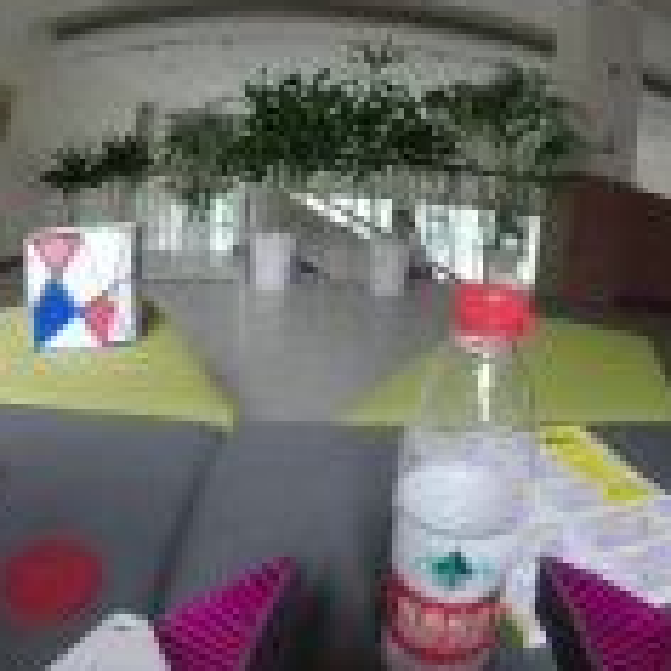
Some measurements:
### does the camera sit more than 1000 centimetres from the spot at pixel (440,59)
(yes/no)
No.

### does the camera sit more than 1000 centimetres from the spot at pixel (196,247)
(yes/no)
No.

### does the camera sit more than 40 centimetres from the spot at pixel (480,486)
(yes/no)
No.

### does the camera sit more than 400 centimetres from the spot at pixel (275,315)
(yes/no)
No.

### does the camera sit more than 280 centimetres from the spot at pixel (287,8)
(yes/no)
Yes.

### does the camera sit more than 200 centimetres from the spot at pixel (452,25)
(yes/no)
Yes.

